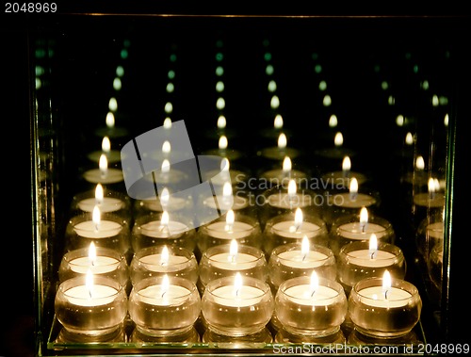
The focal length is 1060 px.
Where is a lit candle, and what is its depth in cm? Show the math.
Pixel: (384, 306)
Endpoints: (349, 305), (421, 308)
Size in the image = √((421 − 349)² + (308 − 305)²) = 72 px
Real size ≈ 6.5 cm
Distance from the camera = focal length × real size / size in the image = 1060 × 6.5 / 72 = 95.7 cm
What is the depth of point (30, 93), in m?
0.856
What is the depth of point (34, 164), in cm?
86.9
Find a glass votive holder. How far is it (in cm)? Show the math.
Pixel: (236, 306)
Endpoints: (202, 308), (273, 303)
Size in the image = √((273 − 202)² + (308 − 303)²) = 71 px
Real size ≈ 6.3 cm
Distance from the camera = focal length × real size / size in the image = 1060 × 6.3 / 71 = 94.1 cm
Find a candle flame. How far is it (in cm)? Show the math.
Pixel: (386, 283)
Endpoints: (385, 299), (387, 270)
Size in the image = √((387 − 385)² + (299 − 270)²) = 29 px
Real size ≈ 2.6 cm
Distance from the camera = focal length × real size / size in the image = 1060 × 2.6 / 29 = 95.0 cm
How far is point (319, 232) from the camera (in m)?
1.123
